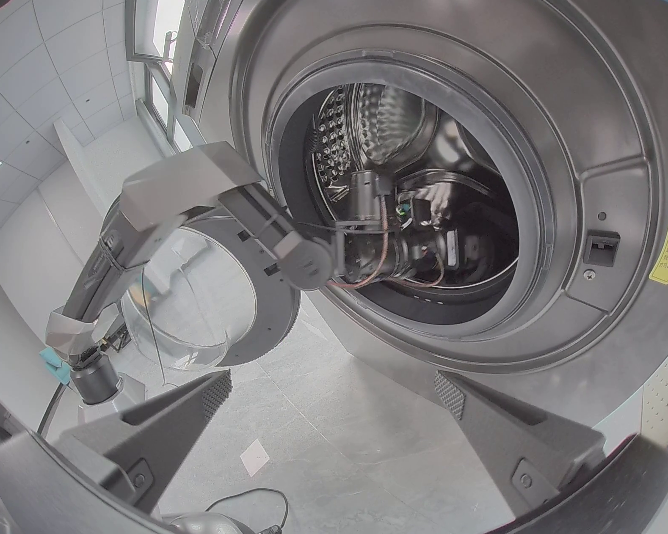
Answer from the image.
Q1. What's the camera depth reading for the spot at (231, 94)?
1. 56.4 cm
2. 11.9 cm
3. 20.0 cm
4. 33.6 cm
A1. 3.

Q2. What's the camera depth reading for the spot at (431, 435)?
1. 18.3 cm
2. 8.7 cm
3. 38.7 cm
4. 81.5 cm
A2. 3.

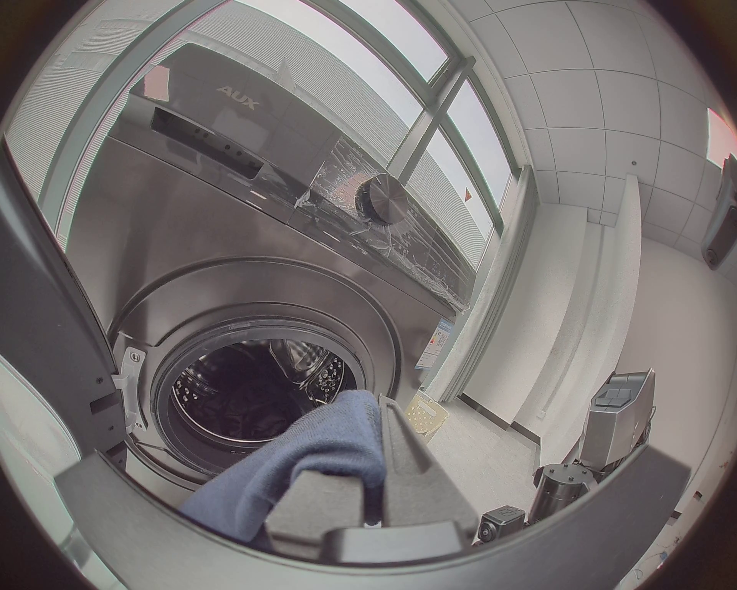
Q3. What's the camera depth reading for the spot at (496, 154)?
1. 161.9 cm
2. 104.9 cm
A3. 1.

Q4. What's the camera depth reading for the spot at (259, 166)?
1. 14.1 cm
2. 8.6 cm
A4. 1.

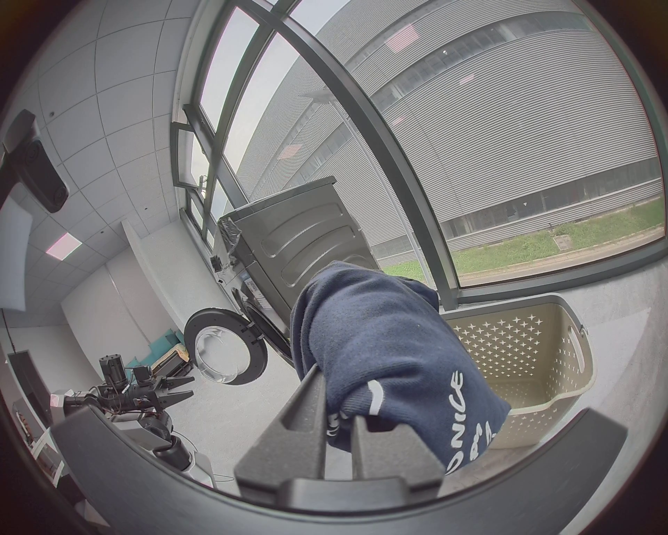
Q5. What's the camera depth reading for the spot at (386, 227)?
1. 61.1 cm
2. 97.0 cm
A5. 2.

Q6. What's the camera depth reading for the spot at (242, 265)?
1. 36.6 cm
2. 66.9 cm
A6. 1.

